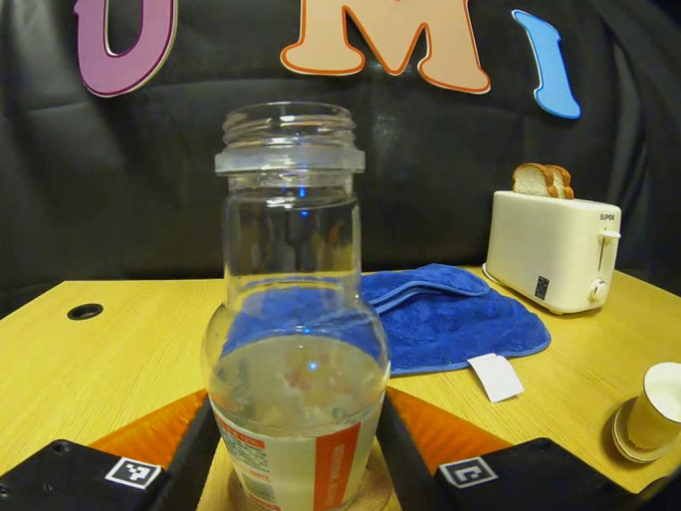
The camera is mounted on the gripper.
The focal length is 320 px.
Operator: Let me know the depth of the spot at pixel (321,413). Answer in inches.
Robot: Relative to the camera, the spot at pixel (321,413) sits at a depth of 3.3 inches.
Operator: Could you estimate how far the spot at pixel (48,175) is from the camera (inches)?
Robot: From where the picture was taken, the spot at pixel (48,175) is about 12.5 inches away.
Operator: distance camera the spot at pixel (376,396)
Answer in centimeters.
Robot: The range from the camera to the spot at pixel (376,396) is 9.6 centimeters.
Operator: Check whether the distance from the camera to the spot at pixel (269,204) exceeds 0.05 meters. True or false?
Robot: True
